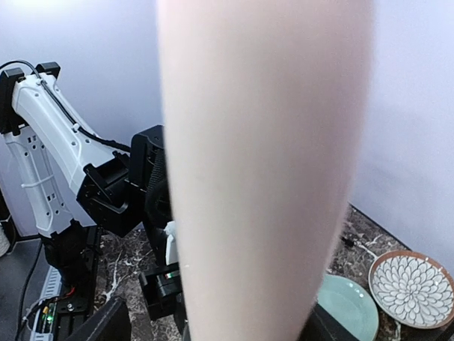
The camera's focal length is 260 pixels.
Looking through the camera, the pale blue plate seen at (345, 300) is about 384 millimetres away.
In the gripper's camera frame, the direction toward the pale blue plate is down.
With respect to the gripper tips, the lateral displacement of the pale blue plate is 244 millimetres to the right.
